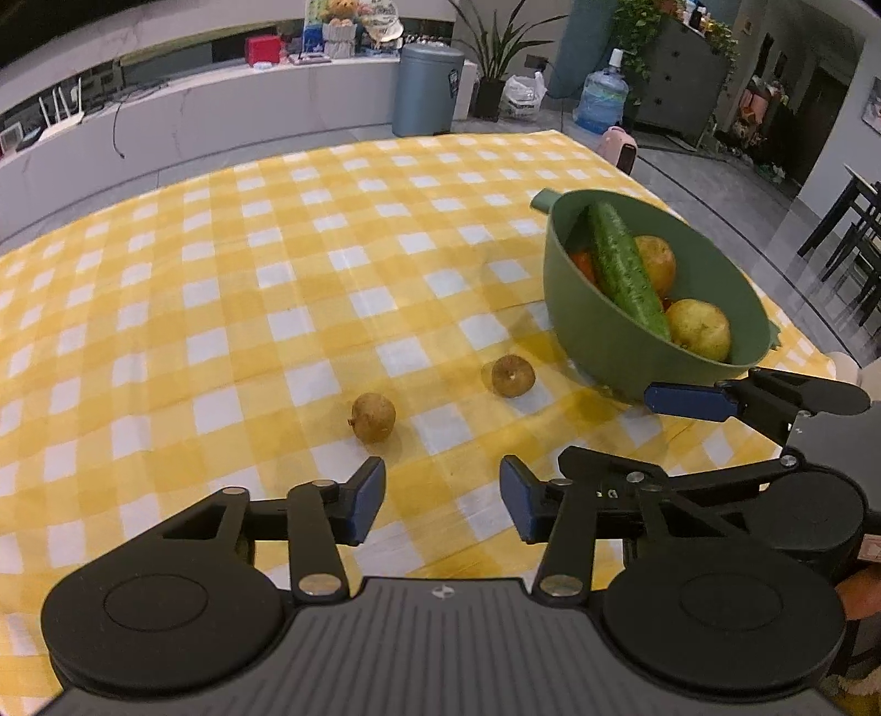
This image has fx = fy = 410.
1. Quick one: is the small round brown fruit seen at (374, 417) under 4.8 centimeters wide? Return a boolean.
true
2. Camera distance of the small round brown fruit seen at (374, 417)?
21.8 centimeters
